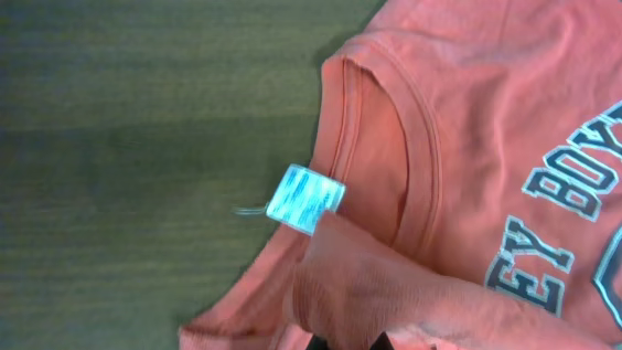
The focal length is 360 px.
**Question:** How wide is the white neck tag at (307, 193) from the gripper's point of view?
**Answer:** 3.1cm

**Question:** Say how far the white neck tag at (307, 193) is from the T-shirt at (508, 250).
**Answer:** 11.7cm

